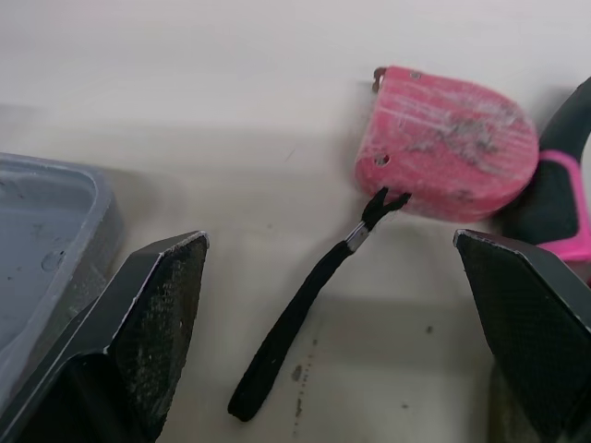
Tell me how far into the scene the pink tape measure located at (442, 144) sits, measured from the camera.

Depth: 4.6 inches.

depth from camera for pixel (517, 118)

4.8 inches, roughly.

Seen from the camera, which is farther off, pixel (394, 128) or pixel (143, 376)?

I think pixel (394, 128).

Of the two, pixel (111, 236) and pixel (183, 319), which one is farther back?

Pixel (111, 236) is more distant.

Estimate the distance between the camera and pixel (205, 219).

It's roughly 4.5 inches from the lens.

From the camera, how far is pixel (214, 426)?

Its depth is about 3.3 inches.

